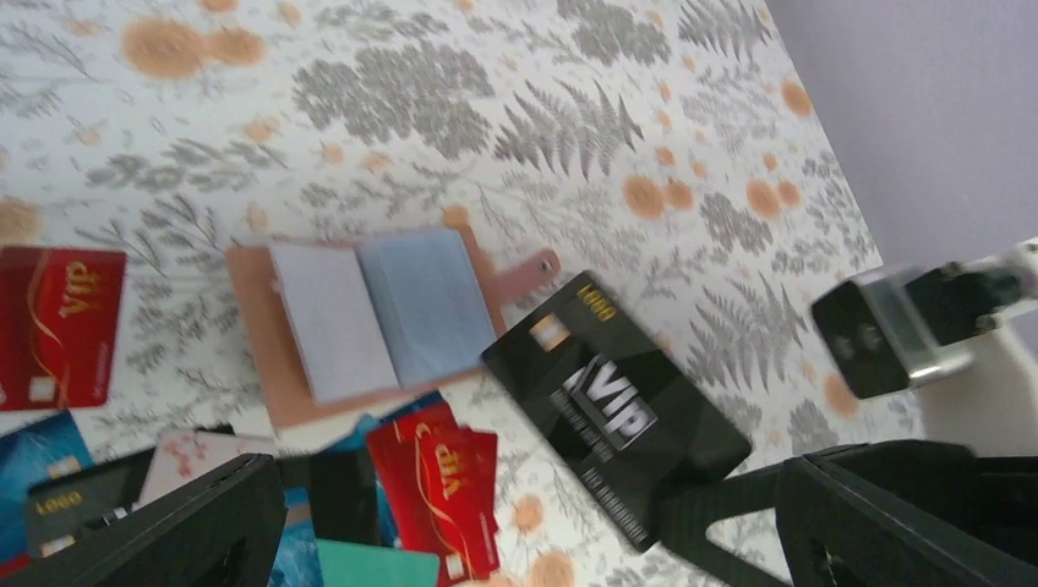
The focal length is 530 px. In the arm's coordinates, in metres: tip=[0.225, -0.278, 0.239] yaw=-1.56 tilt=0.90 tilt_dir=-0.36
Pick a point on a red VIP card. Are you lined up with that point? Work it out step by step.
Red VIP card: pixel (59, 281)
Where the gripper would land if lowered vertically: (361, 497)
Error right in the image ~ -0.164 m
Error up in the image ~ 0.104 m
Image right, in the arm's axes = (cos(yaw), sin(yaw)) = (cos(-1.56), sin(-1.56)) = (0.011, -1.000)
Image up, in the arm's axes = (-sin(yaw), cos(yaw)) = (1.000, 0.011)
Move = error right * image right + error up * image up = -0.164 * (0.011, -1.000) + 0.104 * (1.000, 0.011) = (0.102, 0.165) m
Target = tip + move = (0.225, -0.278) + (0.102, 0.165) = (0.327, -0.113) m
Length of the move = sqrt(0.102**2 + 0.165**2) = 0.194 m
Lined up (within 0.02 m)? 0.194 >= 0.02, so no
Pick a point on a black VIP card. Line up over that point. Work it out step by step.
Black VIP card: pixel (635, 431)
Where the gripper would land if lowered vertically: (361, 497)
Error right in the image ~ 0.066 m
Error up in the image ~ 0.019 m
Image right, in the arm's axes = (cos(yaw), sin(yaw)) = (cos(-1.56), sin(-1.56)) = (0.011, -1.000)
Image up, in the arm's axes = (-sin(yaw), cos(yaw)) = (1.000, 0.011)
Move = error right * image right + error up * image up = 0.066 * (0.011, -1.000) + 0.019 * (1.000, 0.011) = (0.020, -0.066) m
Target = tip + move = (0.225, -0.278) + (0.020, -0.066) = (0.245, -0.344) m
Length of the move = sqrt(0.020**2 + (-0.066)**2) = 0.069 m
Lined up already (within 0.02 m)? 0.069 >= 0.02, so no
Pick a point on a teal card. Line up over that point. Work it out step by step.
Teal card: pixel (358, 565)
Where the gripper would land if lowered vertically: (361, 497)
Error right in the image ~ 0.001 m
Error up in the image ~ -0.034 m
Image right, in the arm's axes = (cos(yaw), sin(yaw)) = (cos(-1.56), sin(-1.56)) = (0.011, -1.000)
Image up, in the arm's axes = (-sin(yaw), cos(yaw)) = (1.000, 0.011)
Move = error right * image right + error up * image up = 0.001 * (0.011, -1.000) + (-0.034) * (1.000, 0.011) = (-0.034, -0.001) m
Target = tip + move = (0.225, -0.278) + (-0.034, -0.001) = (0.191, -0.279) m
Length of the move = sqrt((-0.034)**2 + (-0.001)**2) = 0.034 m
Lined up already (within 0.02 m)? 0.034 >= 0.02, so no
